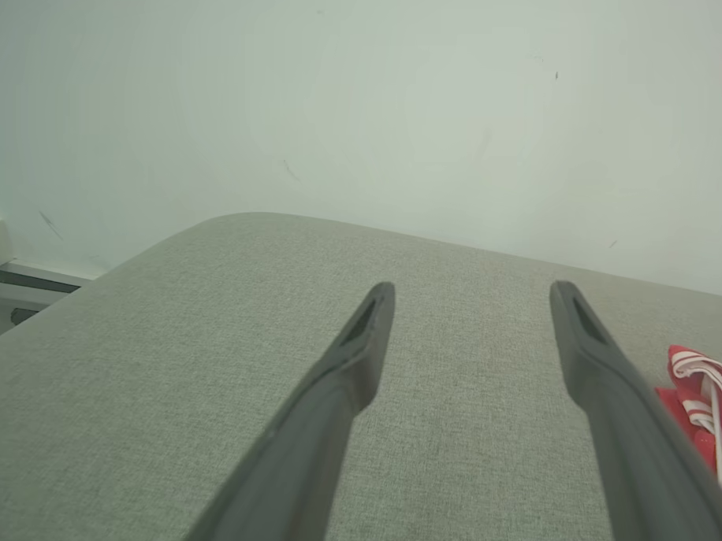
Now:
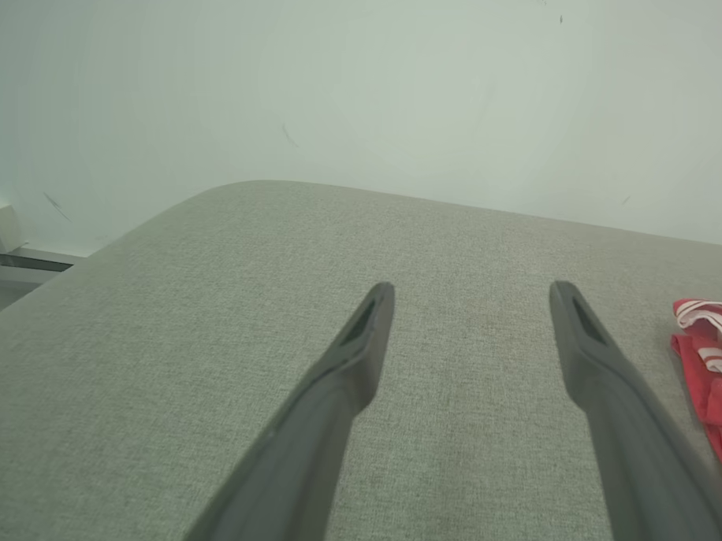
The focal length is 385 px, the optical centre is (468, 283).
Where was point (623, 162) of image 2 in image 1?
[610, 209]
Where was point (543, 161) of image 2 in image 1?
[535, 205]
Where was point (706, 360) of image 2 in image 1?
[689, 412]
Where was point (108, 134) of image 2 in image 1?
[111, 158]
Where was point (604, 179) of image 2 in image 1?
[592, 224]
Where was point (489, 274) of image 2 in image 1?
[480, 320]
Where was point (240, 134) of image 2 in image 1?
[242, 165]
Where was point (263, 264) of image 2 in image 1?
[262, 303]
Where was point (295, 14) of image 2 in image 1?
[305, 58]
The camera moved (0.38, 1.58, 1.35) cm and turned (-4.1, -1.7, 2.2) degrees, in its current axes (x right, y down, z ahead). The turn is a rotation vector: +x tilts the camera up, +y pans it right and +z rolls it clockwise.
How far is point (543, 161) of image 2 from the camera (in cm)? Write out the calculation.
Same point in image 1: (535, 205)
Lens distortion: small
With the camera's turn undone = (535, 205) rotated by (4.1, 1.7, -2.2) degrees = (544, 173)
Shift in y = 173 - 161 = 12 px
Pixels from centre = 173 - 283 = -110 px
Depth = (focal length * move down - pixels from centre * move ahead) / shift = (385 * 1.58 - (-110) * 1.35) / 12 = (608.3 - (-148.5)) / 12 = 756.8 / 12 = 63.1 cm
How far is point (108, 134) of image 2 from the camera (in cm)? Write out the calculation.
Same point in image 1: (111, 158)
Lens distortion: too large to triangulate
Depth by eye ~ 58.2 cm
